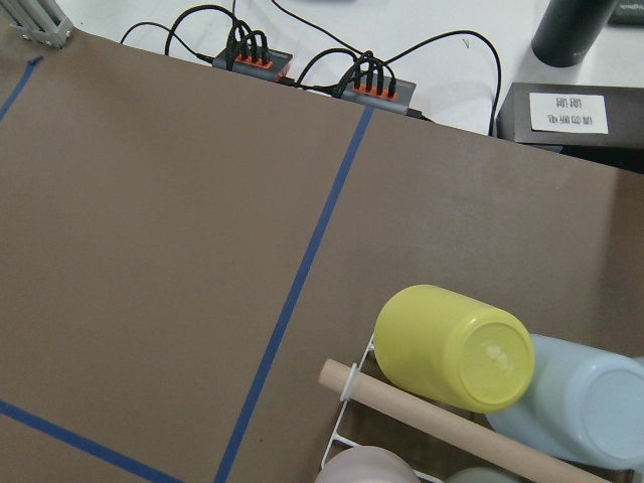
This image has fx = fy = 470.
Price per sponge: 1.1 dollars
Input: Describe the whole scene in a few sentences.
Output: A brown surface marked with strips of blue tape fills most of the view. At the lower right, a white wire rack with a wooden rod holds several rounded cups, including a yellow one and a pale blue one. Along the top edge there are small hubs with cables plugged in and a dark box with a white label.
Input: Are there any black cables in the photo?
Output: Yes, near the top.
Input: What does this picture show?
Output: It shows a brown tabletop with blue tape lines, a rack of colourful cups in one corner and some plugged-in electronics along the far edge.
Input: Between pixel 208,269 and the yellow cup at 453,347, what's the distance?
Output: 0.271 m
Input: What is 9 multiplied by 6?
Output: 54
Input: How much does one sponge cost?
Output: 1.1 dollars
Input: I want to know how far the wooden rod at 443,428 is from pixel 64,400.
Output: 0.351 m
